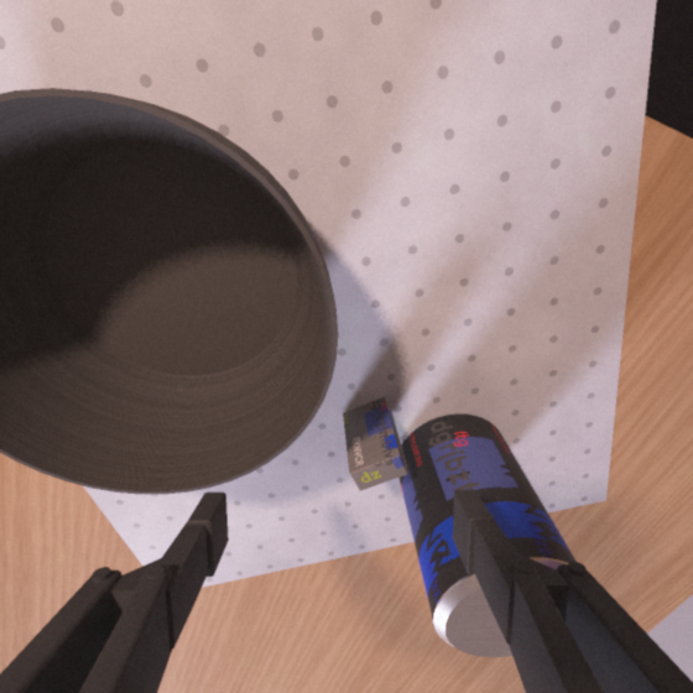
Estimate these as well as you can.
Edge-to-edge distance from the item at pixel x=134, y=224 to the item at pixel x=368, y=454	4.9 centimeters
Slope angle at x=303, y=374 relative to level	80 degrees
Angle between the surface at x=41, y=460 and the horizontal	88 degrees
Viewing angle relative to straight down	29 degrees
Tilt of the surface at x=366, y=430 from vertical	0 degrees
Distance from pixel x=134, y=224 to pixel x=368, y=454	16.4 centimeters
